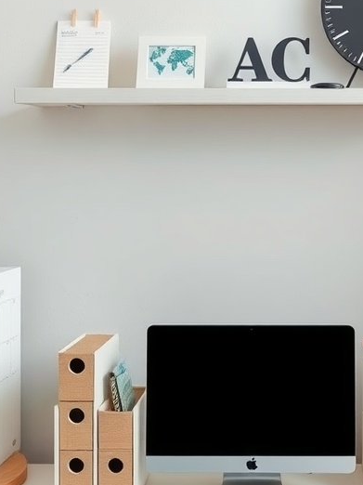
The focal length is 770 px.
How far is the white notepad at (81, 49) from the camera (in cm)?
176.0
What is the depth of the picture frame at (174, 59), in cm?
172.9
